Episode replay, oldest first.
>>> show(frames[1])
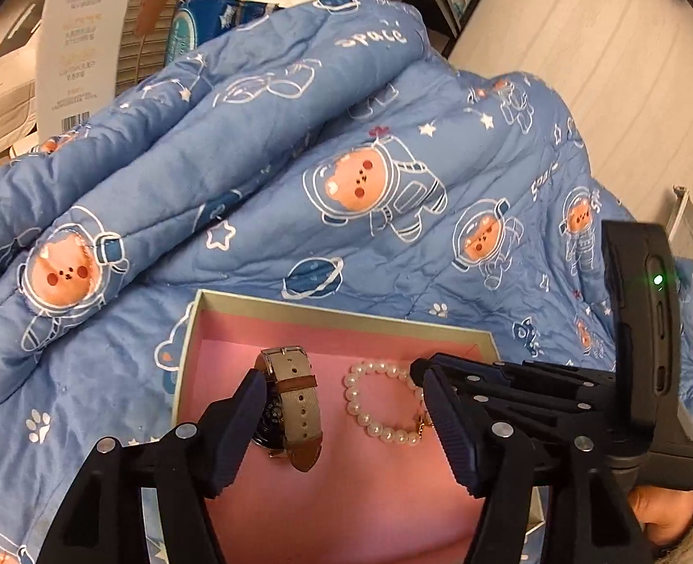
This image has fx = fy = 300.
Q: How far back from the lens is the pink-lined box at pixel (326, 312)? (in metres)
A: 0.16
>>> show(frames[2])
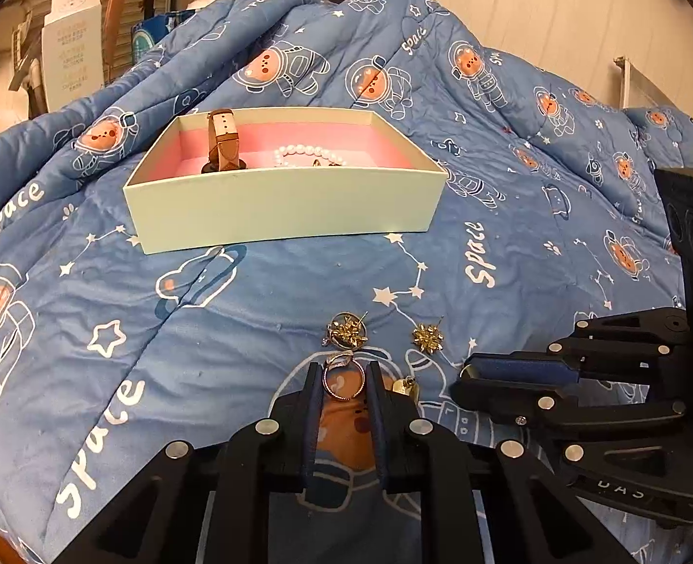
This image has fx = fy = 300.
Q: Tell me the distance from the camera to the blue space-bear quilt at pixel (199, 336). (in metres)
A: 0.13
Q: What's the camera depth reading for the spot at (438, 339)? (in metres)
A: 0.15
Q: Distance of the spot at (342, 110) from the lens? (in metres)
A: 0.26
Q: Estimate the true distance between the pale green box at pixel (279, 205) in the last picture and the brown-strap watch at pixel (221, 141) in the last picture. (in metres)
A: 0.08
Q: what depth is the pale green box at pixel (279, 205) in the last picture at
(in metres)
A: 0.16
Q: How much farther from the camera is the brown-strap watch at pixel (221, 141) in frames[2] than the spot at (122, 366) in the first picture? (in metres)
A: 0.06
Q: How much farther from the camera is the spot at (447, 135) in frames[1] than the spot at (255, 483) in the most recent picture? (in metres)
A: 0.15
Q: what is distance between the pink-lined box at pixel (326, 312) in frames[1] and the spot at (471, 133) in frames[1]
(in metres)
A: 0.18
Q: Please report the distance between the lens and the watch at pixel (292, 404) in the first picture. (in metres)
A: 0.11
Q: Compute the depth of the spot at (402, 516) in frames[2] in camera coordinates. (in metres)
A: 0.08
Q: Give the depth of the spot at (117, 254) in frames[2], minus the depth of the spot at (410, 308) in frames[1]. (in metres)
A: -0.11
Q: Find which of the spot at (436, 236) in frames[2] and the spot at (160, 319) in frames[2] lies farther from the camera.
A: spot at (436, 236) in frames[2]
